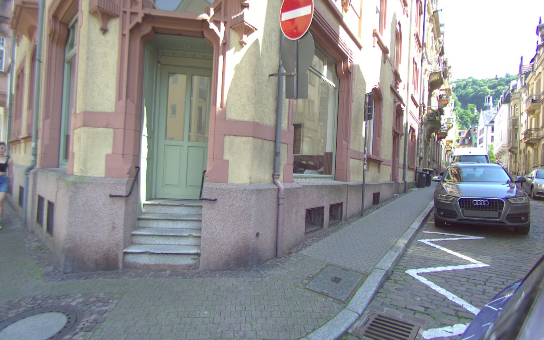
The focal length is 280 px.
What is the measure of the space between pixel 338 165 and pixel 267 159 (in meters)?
3.45

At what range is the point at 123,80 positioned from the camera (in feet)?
12.3

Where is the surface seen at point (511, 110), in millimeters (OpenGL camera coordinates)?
(42904, 9573, -49574)

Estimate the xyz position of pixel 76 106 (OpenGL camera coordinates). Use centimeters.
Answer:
(-270, 82, -397)

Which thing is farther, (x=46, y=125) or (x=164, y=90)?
(x=46, y=125)

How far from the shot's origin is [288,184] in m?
4.52

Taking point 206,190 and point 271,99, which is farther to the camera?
point 271,99

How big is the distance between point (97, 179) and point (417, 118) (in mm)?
17013

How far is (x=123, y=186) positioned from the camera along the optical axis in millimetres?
3589

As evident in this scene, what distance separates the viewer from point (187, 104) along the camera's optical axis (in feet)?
15.8

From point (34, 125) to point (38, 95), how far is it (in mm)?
645

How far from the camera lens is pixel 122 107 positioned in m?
3.70

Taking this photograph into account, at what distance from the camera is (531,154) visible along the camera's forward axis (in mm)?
34230

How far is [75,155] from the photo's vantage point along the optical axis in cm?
390

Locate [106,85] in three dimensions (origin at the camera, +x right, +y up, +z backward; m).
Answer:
(-2.13, 1.03, -3.71)

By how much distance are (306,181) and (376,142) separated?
5.57m

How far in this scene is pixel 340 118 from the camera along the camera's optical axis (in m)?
7.16

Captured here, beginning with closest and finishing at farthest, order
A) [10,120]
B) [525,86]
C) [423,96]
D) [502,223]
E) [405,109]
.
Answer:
1. [502,223]
2. [10,120]
3. [405,109]
4. [423,96]
5. [525,86]

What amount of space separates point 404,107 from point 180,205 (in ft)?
39.7

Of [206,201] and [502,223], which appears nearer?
[206,201]

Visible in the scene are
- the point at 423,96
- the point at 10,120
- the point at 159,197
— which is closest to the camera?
the point at 159,197

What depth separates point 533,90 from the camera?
34.5 metres

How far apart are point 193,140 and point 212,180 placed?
129 cm
